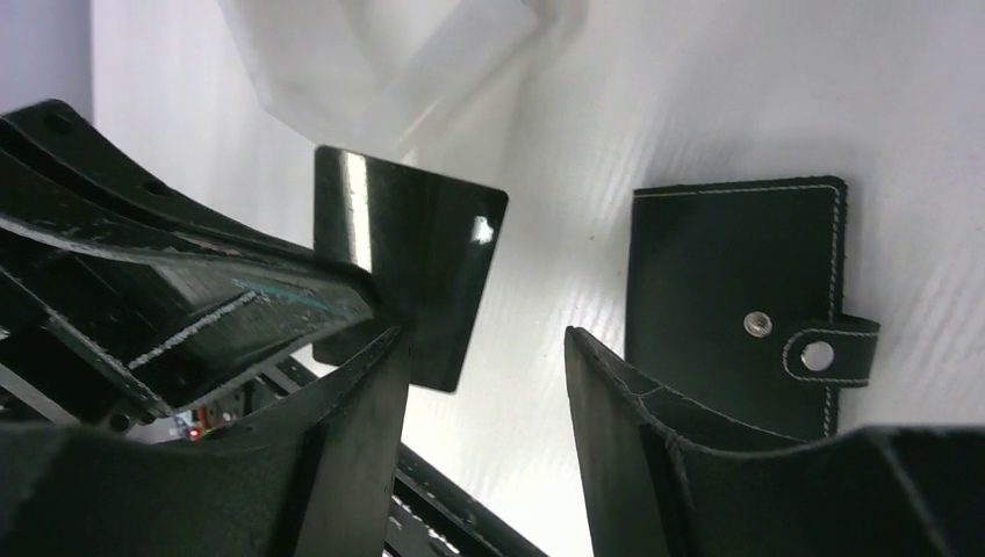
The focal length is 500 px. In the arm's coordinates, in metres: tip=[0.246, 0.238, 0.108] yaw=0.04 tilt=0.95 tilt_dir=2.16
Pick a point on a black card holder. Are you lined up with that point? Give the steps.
Black card holder: pixel (743, 337)
Going straight down, the gripper lands at: (616, 296)
Error right in the picture ≈ 0.057 m
Error up in the picture ≈ -0.009 m
Picture right, in the arm's axes = (cos(yaw), sin(yaw)) = (cos(0.04), sin(0.04)) = (0.999, 0.040)
Picture up, in the arm's axes = (-sin(yaw), cos(yaw)) = (-0.040, 0.999)
Move = error right * picture right + error up * picture up = 0.057 * (0.999, 0.040) + (-0.009) * (-0.040, 0.999) = (0.057, -0.007) m
Goal = tip + move = (0.246, 0.238) + (0.057, -0.007) = (0.303, 0.231) m
Length of the move = sqrt(0.057^2 + (-0.007)^2) = 0.057 m
Lined up (within 0.02 m)? 0.057 >= 0.02, so no
